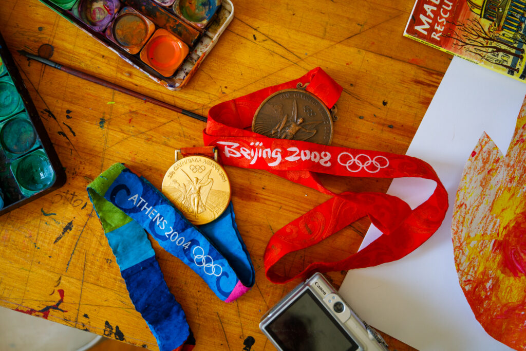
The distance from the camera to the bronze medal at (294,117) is 32.5 cm.
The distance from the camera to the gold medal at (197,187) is 32.2 cm.
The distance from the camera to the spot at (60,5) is 30.9 cm.
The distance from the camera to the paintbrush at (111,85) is 32.0 cm.
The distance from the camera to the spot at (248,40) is 32.9 cm.
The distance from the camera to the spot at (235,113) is 32.7 cm.
